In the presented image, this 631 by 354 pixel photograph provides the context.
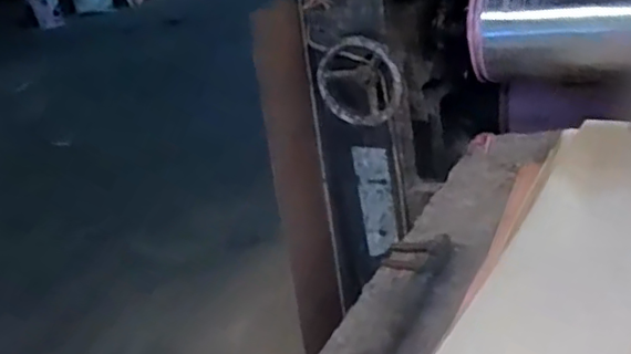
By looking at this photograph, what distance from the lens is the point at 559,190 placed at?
1.078 metres

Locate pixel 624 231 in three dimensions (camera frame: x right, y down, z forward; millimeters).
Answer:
(448, 79, 943)

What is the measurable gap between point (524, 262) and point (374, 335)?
230 millimetres

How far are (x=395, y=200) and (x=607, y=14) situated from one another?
55.5 cm

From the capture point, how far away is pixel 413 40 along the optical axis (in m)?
1.417

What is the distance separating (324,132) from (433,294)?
0.496 metres

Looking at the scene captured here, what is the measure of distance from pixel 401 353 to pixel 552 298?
8.88 inches

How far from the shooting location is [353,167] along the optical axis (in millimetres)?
1439

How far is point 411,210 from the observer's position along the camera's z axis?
140.3cm

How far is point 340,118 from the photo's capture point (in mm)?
1340

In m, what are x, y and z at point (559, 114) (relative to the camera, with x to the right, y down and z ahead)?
(0.554, -0.143, 1.508)

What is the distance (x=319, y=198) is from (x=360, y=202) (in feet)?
0.298

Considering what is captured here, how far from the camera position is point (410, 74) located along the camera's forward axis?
139.7 cm

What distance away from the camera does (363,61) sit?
4.221ft

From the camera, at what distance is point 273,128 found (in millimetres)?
1321

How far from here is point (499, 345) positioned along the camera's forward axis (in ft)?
2.496

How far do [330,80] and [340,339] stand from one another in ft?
1.711

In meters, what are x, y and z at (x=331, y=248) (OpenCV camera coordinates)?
(0.042, 0.160, 1.555)
